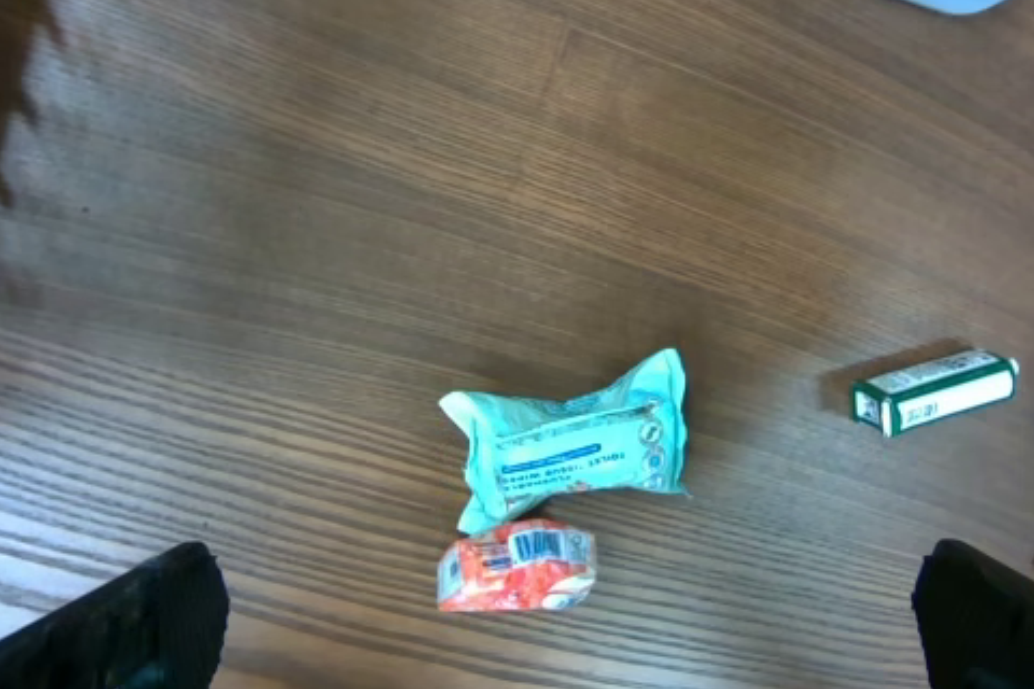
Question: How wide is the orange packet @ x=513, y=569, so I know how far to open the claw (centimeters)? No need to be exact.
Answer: Roughly 4 cm.

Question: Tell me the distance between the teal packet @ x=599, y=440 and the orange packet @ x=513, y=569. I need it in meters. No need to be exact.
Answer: Around 0.07 m, point to point.

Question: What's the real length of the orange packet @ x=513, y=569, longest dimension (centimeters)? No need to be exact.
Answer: It comes to about 7 cm.

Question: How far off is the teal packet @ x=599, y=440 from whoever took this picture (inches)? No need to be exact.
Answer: Approximately 13 in.

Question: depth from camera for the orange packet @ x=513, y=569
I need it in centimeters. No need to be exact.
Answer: 33 cm, roughly.

